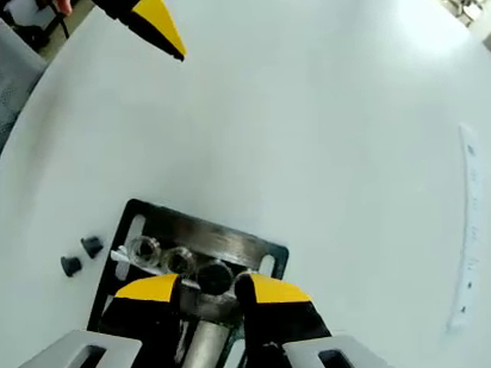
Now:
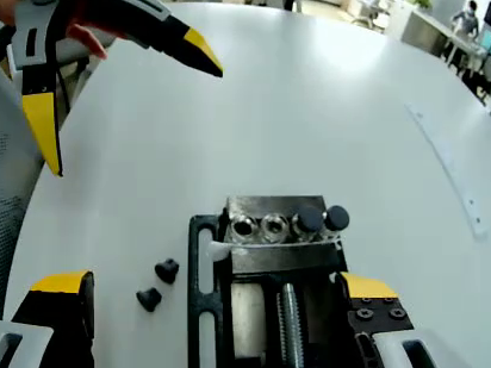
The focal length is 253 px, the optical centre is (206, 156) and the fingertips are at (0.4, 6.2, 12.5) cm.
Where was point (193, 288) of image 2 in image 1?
[108, 271]
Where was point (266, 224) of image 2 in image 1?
[171, 256]
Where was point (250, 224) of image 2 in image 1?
[154, 250]
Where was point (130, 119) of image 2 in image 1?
[114, 67]
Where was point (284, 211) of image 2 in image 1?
[206, 247]
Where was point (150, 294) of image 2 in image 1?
[70, 263]
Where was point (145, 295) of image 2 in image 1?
[66, 262]
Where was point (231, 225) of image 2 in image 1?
[136, 243]
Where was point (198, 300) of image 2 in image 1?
[111, 282]
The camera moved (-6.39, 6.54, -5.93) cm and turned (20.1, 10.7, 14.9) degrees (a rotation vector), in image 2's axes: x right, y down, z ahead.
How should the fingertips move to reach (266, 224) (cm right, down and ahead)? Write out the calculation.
In image 1: (171, 256)
Lens distortion: small
With the camera's turn undone = (171, 256) rotated by (-20.1, -10.7, -14.9) degrees = (155, 403)
Parallax in y = 403 - 224 = 179 px
Pixels from centre = 403 - 156 = 247 px
Depth = (focal length * move down - pixels from centre * move ahead) / parallax = (253 * 6.54 - 247 * (-5.93)) / 179 = (1654.62 - (-1464.71)) / 179 = 3119.33 / 179 = 17.4 cm
Right of the camera: about 4.3 cm
Down from the camera: about 4.9 cm
Offset = (right, down, depth) - fingertips = (4.3, 4.9, 17.4) - (0.4, 6.2, 12.5) = (3.9, -1.3, 4.9) cm
Is that point where the fingertips would close? no
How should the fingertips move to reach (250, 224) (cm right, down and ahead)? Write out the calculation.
In image 1: (154, 250)
Lens distortion: small
With the camera's turn undone = (154, 250) rotated by (-20.1, -10.7, -14.9) degrees = (131, 404)
Parallax in y = 404 - 224 = 180 px
Pixels from centre = 404 - 156 = 248 px
Depth = (focal length * move down - pixels from centre * move ahead) / parallax = (253 * 6.54 - 248 * (-5.93)) / 180 = (1654.62 - (-1470.64)) / 180 = 3125.26 / 180 = 17.4 cm
Right of the camera: about 3.1 cm
Down from the camera: about 4.8 cm
Offset = (right, down, depth) - fingertips = (3.1, 4.8, 17.4) - (0.4, 6.2, 12.5) = (2.7, -1.4, 4.9) cm
Is that point where the fingertips would close? no
